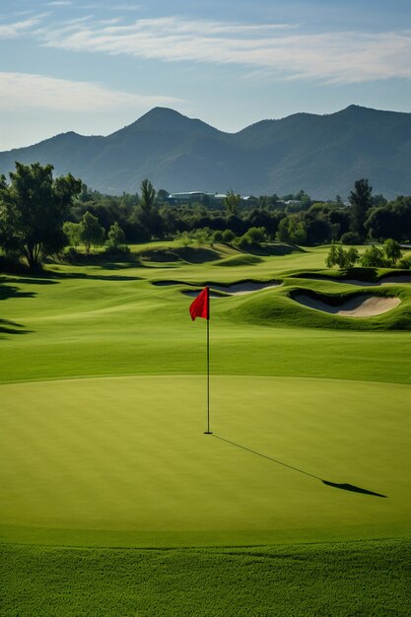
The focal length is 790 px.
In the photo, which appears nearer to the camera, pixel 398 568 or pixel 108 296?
pixel 398 568

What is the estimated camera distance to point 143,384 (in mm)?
23828

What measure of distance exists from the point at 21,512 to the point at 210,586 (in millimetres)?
3740

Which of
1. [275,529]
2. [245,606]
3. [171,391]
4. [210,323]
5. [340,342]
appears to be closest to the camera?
[245,606]

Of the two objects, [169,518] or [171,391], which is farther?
[171,391]

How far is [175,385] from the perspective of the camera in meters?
23.6

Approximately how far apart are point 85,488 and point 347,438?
19.8 feet

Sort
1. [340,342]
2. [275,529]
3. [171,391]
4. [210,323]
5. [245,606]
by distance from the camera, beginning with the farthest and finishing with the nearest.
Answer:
1. [210,323]
2. [340,342]
3. [171,391]
4. [275,529]
5. [245,606]

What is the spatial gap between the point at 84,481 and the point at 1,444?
3460 millimetres

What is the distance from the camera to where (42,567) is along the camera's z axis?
1025cm

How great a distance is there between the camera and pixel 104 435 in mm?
16875

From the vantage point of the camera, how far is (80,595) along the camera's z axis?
31.2 feet

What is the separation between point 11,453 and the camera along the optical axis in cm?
1547

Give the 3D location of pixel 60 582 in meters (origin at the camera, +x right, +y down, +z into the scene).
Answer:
(-1.80, 3.40, 9.84)

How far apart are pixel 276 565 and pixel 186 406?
392 inches

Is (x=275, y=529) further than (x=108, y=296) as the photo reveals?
No

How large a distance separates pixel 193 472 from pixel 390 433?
5172 millimetres

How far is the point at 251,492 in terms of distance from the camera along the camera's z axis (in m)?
12.9

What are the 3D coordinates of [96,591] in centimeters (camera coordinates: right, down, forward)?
(-133, 344, 962)

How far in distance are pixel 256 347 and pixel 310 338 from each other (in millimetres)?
3671

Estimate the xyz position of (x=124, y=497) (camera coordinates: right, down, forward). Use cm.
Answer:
(-129, 302, 1266)

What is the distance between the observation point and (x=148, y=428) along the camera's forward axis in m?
17.5

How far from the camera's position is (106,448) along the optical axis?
51.5ft
